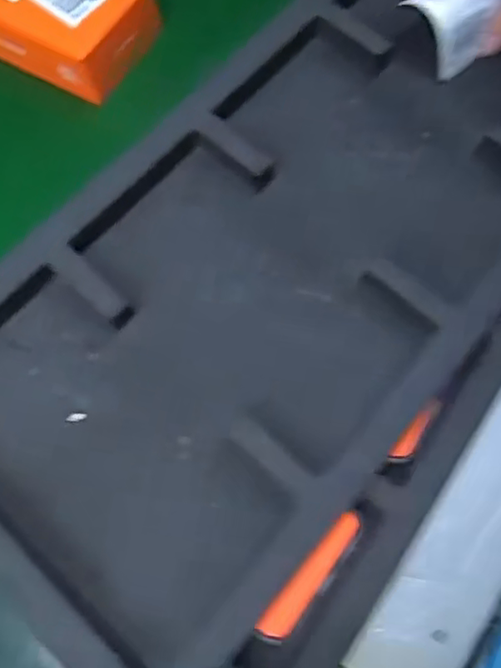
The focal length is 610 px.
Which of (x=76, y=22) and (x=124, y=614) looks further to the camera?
(x=76, y=22)

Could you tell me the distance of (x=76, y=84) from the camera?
51.5 cm

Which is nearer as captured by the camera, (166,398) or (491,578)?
(166,398)

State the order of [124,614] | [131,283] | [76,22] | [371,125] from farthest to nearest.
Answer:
[76,22], [371,125], [131,283], [124,614]

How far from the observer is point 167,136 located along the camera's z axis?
0.353 meters

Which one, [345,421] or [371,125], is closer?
[345,421]

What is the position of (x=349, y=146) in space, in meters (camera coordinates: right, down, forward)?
(0.062, -0.117, 0.372)

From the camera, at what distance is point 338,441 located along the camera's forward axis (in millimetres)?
313

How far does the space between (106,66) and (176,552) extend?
0.385m

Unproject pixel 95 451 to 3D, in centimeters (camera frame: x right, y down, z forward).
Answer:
(-8.1, 6.0, 32.7)

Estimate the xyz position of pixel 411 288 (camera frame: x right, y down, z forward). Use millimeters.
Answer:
(89, -26, 335)

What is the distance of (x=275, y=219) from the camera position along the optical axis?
0.359 meters

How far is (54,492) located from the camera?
32.3 cm

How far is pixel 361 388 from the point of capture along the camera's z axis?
0.321 m

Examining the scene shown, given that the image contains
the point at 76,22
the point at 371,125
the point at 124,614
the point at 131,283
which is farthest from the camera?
the point at 76,22

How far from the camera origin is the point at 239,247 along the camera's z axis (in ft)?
1.167

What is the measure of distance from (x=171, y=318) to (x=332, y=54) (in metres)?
0.197

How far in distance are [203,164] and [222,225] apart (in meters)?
0.038

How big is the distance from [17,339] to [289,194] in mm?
177

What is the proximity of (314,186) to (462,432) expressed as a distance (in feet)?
0.536

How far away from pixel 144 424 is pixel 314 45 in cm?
25.3

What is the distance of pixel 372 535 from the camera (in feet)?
1.076

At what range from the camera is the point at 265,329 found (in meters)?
0.342
